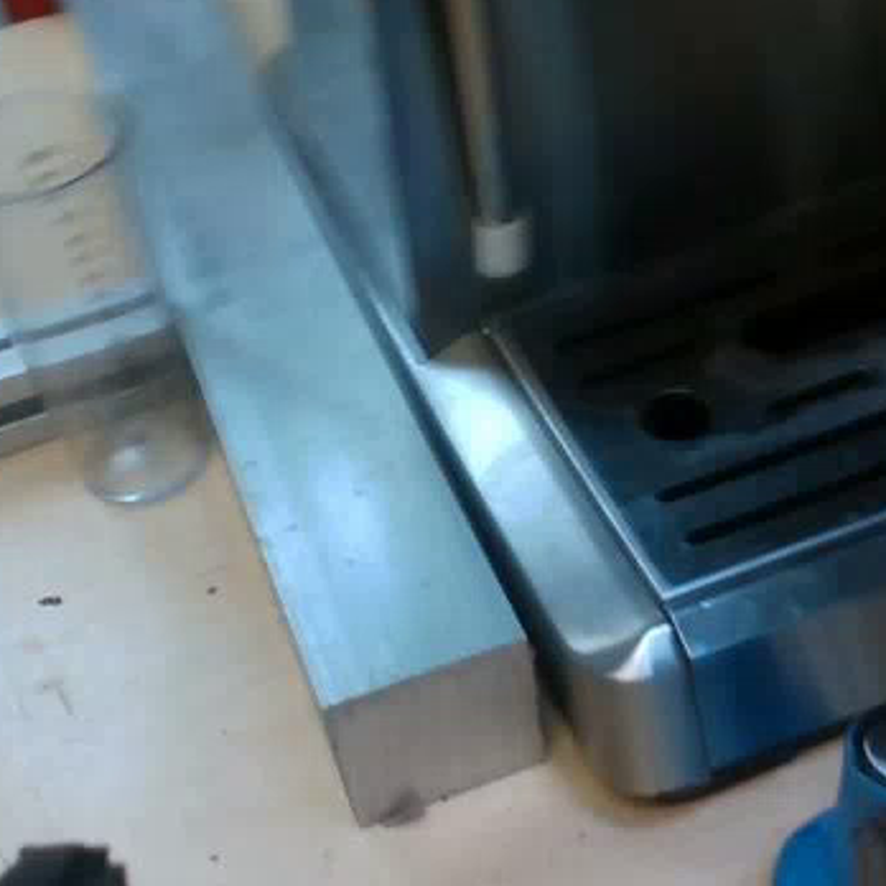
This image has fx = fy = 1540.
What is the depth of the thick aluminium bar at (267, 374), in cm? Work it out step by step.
Real span: about 5.1 cm
Edges: (205, 397), (375, 335)
Span in the image = sqrt((375 - 205)^2 + (397 - 335)^2) = 181 px
Distance from the camera = focal length * real span / span in the image = 1540 * 5.1 / 181 = 43.4 cm
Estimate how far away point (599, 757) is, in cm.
36.8
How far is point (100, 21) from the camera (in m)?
0.581
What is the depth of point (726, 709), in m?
0.358
